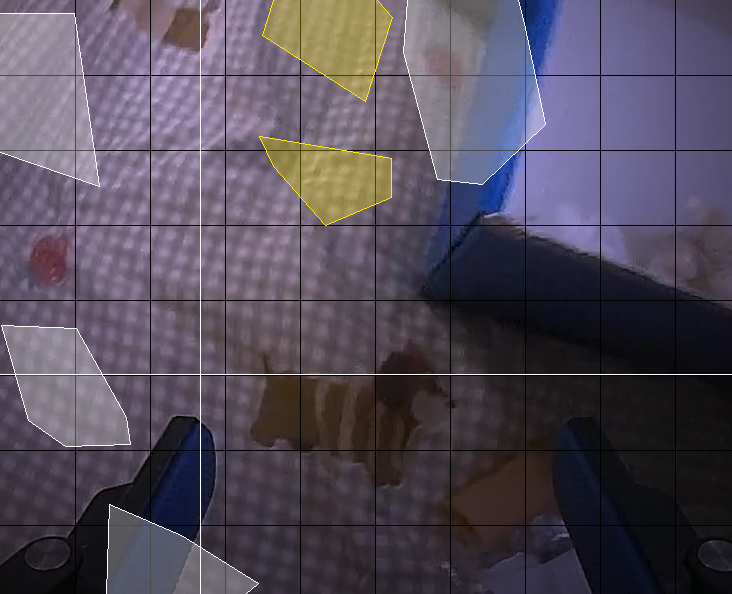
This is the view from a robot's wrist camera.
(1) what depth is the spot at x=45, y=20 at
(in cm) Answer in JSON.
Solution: {"answer_cm": 24.3}
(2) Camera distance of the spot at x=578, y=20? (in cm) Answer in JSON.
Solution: {"answer_cm": 26.3}
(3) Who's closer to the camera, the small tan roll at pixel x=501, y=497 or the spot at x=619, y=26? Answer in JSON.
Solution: {"answer": "small tan roll at pixel x=501, y=497"}
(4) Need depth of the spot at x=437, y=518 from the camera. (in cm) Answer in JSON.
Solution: {"answer_cm": 19.3}
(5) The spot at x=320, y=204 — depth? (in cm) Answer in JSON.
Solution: {"answer_cm": 24.5}
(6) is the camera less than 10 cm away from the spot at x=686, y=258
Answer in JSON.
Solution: {"answer": false}
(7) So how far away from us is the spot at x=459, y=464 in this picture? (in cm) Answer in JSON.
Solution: {"answer_cm": 20.4}
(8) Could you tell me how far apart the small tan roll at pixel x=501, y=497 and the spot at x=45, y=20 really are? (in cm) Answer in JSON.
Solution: {"answer_cm": 26.9}
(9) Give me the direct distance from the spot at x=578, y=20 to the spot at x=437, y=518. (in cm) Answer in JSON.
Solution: {"answer_cm": 22.1}
